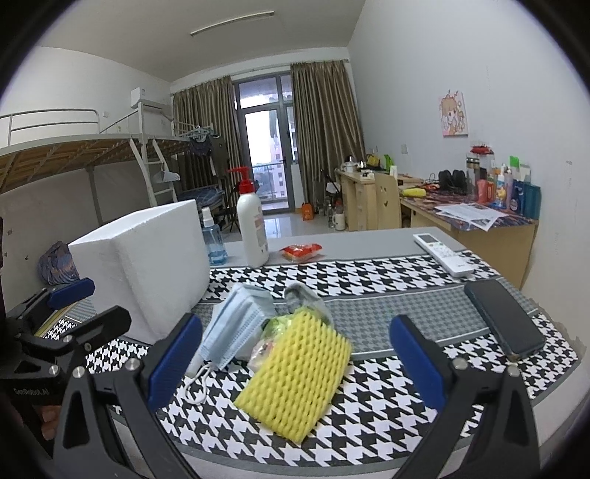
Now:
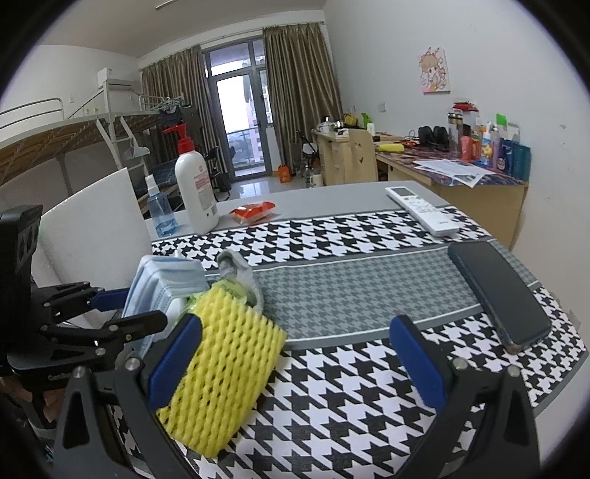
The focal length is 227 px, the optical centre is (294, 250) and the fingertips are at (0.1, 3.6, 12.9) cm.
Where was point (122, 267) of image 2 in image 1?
[191, 289]
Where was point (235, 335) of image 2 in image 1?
[320, 346]
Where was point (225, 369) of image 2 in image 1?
[314, 370]
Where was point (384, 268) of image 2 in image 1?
[415, 302]
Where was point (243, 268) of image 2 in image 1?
[314, 298]
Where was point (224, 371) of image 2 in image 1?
[314, 372]
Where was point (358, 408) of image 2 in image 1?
[405, 398]
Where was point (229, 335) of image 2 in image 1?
[316, 346]
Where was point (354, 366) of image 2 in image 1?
[400, 370]
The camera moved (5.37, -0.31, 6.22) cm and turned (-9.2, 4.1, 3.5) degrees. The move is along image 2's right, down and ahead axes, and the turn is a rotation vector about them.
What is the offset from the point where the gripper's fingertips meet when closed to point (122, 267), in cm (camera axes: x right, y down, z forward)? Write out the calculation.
Same point in image 1: (191, 289)
Lens distortion: too large to triangulate
Depth by eye ≈ 20.7 cm
Right of the camera ≈ -19.9 cm
Down from the camera ≈ 1.9 cm
Offset = (right, down, depth) - fingertips = (-19.9, 1.9, 20.7) - (0.1, 3.6, 12.9) = (-20.0, -1.7, 7.8) cm
Between the fingers? no
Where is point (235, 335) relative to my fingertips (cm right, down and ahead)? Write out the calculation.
Same point in image 1: (320, 346)
Lens distortion: too large to triangulate
Depth by eye ≈ 13.9 cm
Right of the camera ≈ -3.9 cm
Down from the camera ≈ 5.6 cm
Offset = (right, down, depth) - fingertips = (-3.9, 5.6, 13.9) - (0.1, 3.6, 12.9) = (-4.0, 2.0, 1.0) cm
Between the fingers? no
